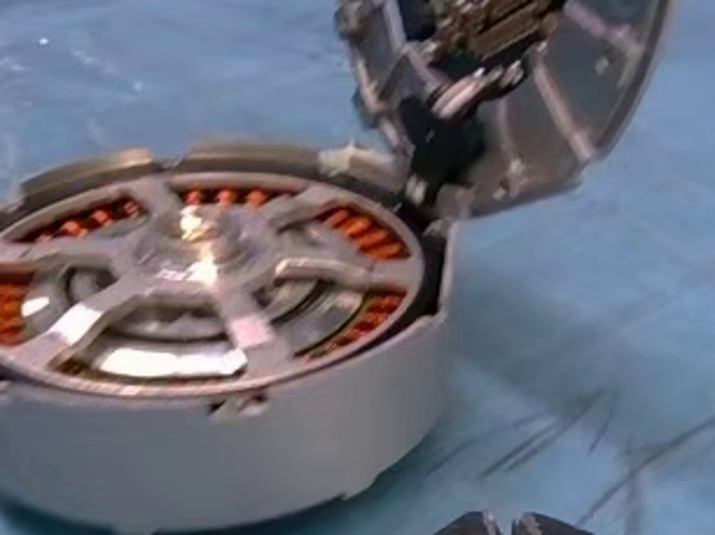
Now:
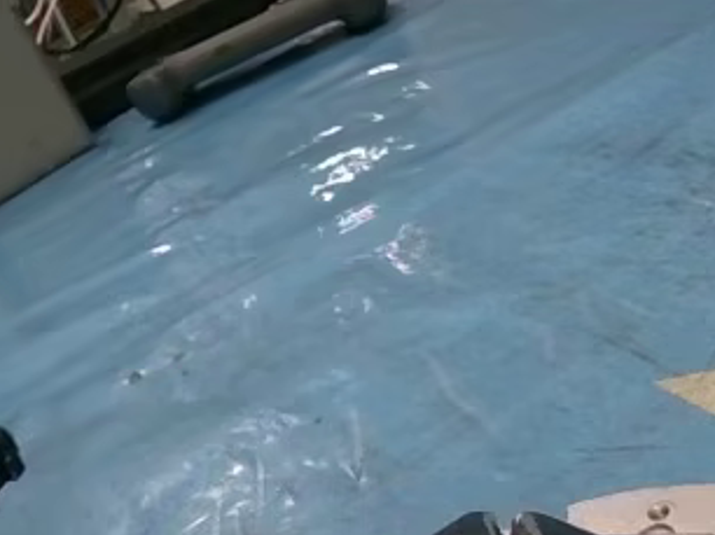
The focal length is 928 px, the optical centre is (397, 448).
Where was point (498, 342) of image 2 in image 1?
[145, 112]
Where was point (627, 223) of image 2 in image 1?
[271, 61]
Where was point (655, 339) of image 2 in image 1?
[275, 129]
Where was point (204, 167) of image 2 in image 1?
out of view
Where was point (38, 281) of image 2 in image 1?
out of view
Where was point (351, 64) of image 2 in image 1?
out of view
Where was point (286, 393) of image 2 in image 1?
out of view
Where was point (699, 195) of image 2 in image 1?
[332, 55]
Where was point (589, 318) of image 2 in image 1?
[226, 111]
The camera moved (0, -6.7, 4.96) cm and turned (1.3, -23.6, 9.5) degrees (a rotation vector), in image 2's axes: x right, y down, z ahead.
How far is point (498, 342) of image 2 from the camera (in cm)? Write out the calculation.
Same point in image 1: (145, 112)
Lens distortion: small
With the camera's turn undone = (145, 112) rotated by (-1.3, 23.6, -9.5) degrees = (485, 160)
Shift in y = 160 − 342 = -182 px
Pixels from centre = 160 − 448 = -288 px
Depth = (focal length × move down − pixels from centre × move ahead) ÷ shift = (928 × (-6.7) − (-288) × 4.96) ÷ (-182) = (-6217.6 − (-1428.48)) ÷ (-182) = -4789.12 ÷ (-182) = 26.3 cm
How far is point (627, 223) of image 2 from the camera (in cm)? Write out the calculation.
Same point in image 1: (271, 61)
Lens distortion: small
With the camera's turn undone = (271, 61) rotated by (-1.3, 23.6, -9.5) degrees = (596, 74)
Shift in y = 74 − 223 = -149 px
Pixels from centre = 74 − 448 = -374 px
Depth = (focal length × move down − pixels from centre × move ahead) ÷ shift = (928 × (-6.7) − (-374) × 4.96) ÷ (-149) = (-6217.6 − (-1855.04)) ÷ (-149) = -4362.56 ÷ (-149) = 29.3 cm
